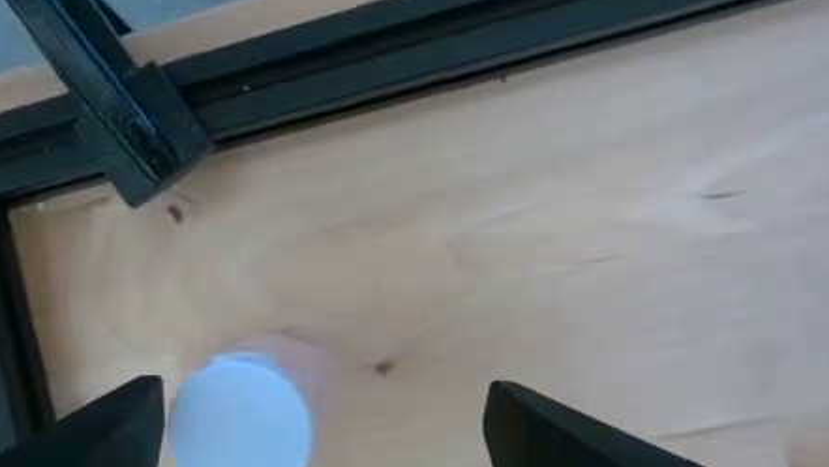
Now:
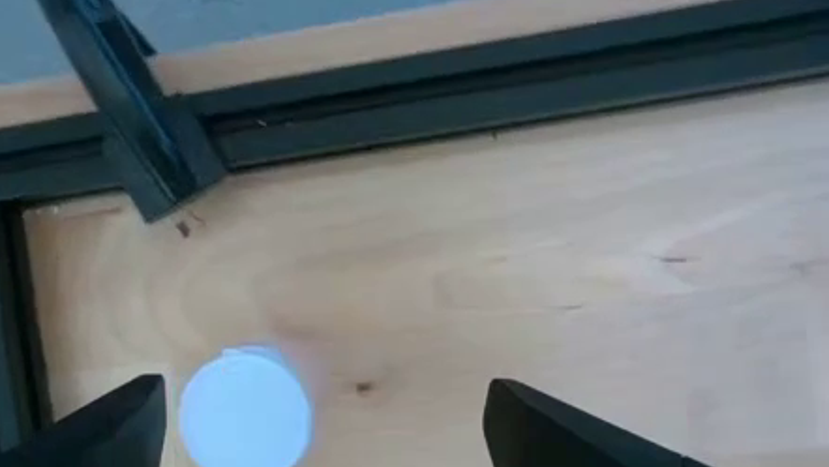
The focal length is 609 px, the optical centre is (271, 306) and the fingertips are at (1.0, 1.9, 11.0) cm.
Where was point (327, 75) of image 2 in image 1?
[308, 28]
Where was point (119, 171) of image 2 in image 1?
[97, 155]
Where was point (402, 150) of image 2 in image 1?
[402, 104]
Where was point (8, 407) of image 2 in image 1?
[5, 417]
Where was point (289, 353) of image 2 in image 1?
[298, 339]
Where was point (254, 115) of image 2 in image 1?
[233, 81]
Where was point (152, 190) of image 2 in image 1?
[134, 172]
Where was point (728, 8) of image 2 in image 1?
out of view
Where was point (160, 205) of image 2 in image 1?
[143, 188]
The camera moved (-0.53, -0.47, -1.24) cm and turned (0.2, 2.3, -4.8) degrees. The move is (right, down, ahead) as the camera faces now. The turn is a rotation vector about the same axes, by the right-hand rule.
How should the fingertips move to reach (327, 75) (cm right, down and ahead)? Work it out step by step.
Match in image 1: (308, 28)
Lens distortion: small
With the camera's turn undone = (308, 28) rotated by (-0.2, -2.3, 4.8) degrees = (306, 34)
Parallax in y = 34 − 75 = -41 px
Pixels from centre = 34 − 306 = -272 px
Depth = (focal length × move down − pixels from centre × move ahead) / parallax = (609 × (-0.47) − (-272) × (-1.24)) / (-41) = (-286.23 − 337.28) / (-41) = -623.51 / (-41) = 15.2 cm
Right of the camera = (x − centre x) × depth / focal length = (327 − 271) × 15.2 / 609 = 1.4 cm
Down from the camera = (y − centre y) × depth / focal length = (75 − 306) × 15.2 / 609 = -5.8 cm
Offset = (right, down, depth) − fingertips = (1.4, -5.8, 15.2) − (1.0, 1.9, 11.0) = (0.4, -7.7, 4.2) cm
Between the fingers? no
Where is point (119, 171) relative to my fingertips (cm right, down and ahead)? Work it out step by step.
Match in image 1: (97, 155)
Lens distortion: small
With the camera's turn undone = (97, 155) rotated by (-0.2, -2.3, 4.8) degrees = (84, 140)
Parallax in x = 84 − 119 = -35 px
Pixels from centre = 84 − 271 = -187 px
Depth = (focal length × move right − pixels from centre × move ahead) / parallax = (609 × (-0.53) − (-187) × (-1.24)) / (-35) = (-322.77 − 231.88) / (-35) = -554.65 / (-35) = 15.8 cm
Right of the camera = (x − centre x) × depth / focal length = (119 − 271) × 15.8 / 609 = -3.9 cm
Down from the camera = (y − centre y) × depth / focal length = (171 − 306) × 15.8 / 609 = -3.5 cm
Offset = (right, down, depth) − fingertips = (-3.9, -3.5, 15.8) − (1.0, 1.9, 11.0) = (-4.9, -5.4, 4.8) cm
Between the fingers? no
